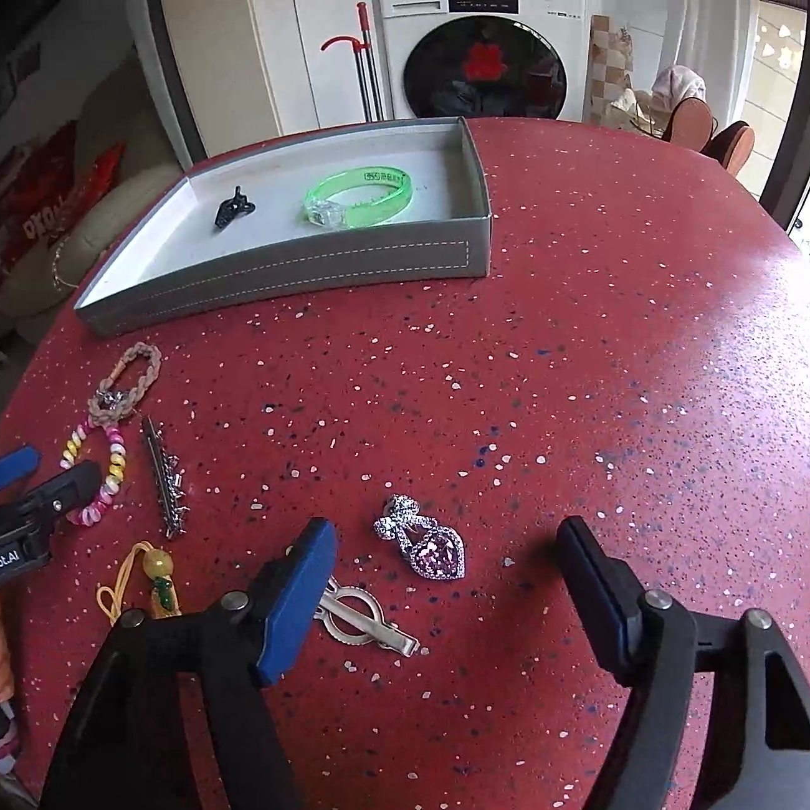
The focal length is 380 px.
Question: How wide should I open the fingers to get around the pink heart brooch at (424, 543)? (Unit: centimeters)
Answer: Just about 1.7cm.

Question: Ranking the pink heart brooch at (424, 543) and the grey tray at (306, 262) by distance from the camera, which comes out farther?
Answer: It's the grey tray.

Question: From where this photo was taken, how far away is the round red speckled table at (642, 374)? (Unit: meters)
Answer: Somewhere near 0.156m.

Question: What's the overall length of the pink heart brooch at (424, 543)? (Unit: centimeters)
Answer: Estimated 3.3cm.

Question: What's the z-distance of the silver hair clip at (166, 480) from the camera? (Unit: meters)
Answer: 0.133m from the camera.

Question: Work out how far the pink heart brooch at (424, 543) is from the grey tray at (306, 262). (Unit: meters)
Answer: Roughly 0.147m.

